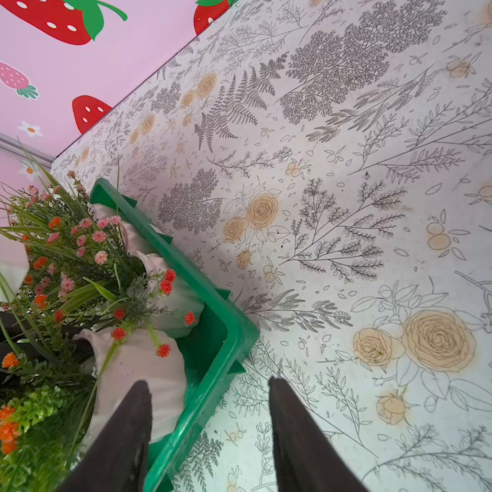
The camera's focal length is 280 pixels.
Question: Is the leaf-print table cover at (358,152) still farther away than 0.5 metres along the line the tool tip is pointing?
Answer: No.

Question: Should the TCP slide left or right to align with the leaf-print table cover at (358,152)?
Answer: Easy: right.

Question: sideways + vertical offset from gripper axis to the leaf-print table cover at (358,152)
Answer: It's 0.139 metres right and 0.042 metres up.

